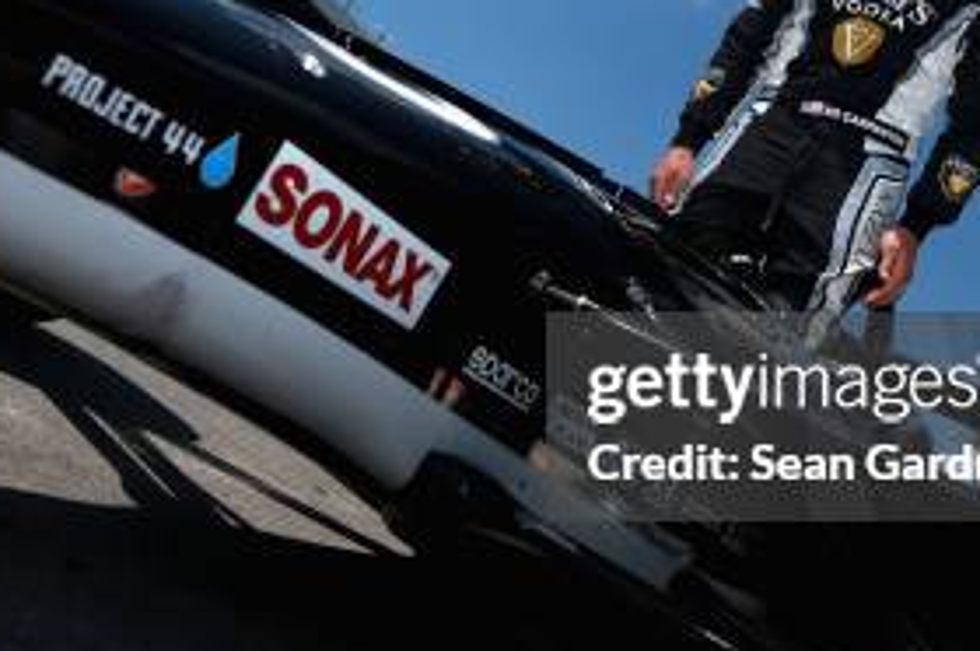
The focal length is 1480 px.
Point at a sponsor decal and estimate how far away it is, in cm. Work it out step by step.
Location: (344, 236)
Edges: (260, 180), (432, 299)
Size in pixels = √((432 - 260)² + (299 - 180)²) = 209 px
Actual size ≈ 24.7 cm
Distance from the camera = focal length · actual size / size in pixels = 1480 · 24.7 / 209 = 174.9 cm
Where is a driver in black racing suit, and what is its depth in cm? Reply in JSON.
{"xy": [862, 68], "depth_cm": 267.9}
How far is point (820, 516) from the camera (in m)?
2.014
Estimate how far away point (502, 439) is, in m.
1.887
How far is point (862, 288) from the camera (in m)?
2.613
